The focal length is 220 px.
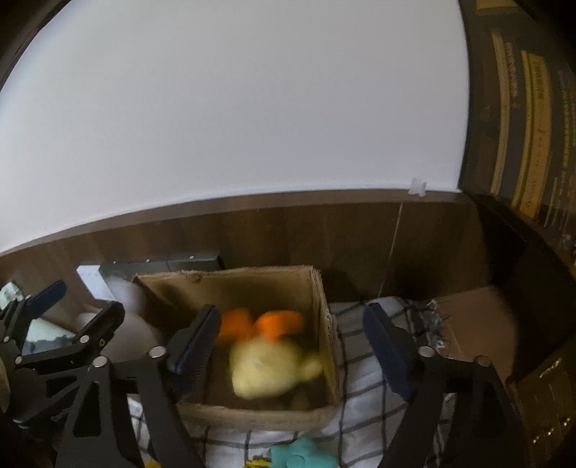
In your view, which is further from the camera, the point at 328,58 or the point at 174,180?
the point at 174,180

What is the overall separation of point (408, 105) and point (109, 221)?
0.477 meters

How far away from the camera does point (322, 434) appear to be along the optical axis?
0.195 meters

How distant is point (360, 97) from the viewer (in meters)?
0.214

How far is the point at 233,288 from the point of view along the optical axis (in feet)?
0.817

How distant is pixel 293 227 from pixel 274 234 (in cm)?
2.6

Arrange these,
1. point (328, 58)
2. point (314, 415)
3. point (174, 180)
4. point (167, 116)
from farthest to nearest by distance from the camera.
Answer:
point (174, 180) → point (167, 116) → point (328, 58) → point (314, 415)

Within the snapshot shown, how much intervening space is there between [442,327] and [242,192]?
39.8 cm

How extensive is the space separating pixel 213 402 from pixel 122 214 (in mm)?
322

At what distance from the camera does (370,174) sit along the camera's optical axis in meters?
0.274

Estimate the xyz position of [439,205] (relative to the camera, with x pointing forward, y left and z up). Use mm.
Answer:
(251, -206, 58)

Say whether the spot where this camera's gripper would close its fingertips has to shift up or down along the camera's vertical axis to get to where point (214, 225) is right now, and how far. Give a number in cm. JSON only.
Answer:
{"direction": "up", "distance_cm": 6.5}

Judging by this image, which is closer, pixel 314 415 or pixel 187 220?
pixel 314 415

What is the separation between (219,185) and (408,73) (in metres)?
0.298

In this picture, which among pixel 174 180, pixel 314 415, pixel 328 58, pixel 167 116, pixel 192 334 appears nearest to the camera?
pixel 192 334

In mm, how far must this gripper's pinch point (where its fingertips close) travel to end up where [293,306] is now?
143

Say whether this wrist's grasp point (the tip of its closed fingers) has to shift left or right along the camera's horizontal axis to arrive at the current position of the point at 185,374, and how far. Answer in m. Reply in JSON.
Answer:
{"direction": "left", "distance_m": 0.040}

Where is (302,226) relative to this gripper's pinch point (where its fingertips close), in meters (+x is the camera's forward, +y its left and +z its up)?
(0.140, -0.014, 0.062)

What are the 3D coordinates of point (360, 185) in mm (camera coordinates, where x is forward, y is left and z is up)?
(282, -95, 84)

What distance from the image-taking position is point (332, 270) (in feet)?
1.023

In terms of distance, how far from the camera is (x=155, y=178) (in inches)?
10.36

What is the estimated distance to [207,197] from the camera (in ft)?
0.940

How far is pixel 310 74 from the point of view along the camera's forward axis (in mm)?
198

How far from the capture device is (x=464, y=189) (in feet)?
0.873

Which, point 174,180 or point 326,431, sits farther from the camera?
point 174,180

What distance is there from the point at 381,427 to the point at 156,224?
0.394 metres

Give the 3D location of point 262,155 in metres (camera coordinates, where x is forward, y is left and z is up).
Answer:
(0.257, 0.034, 0.114)
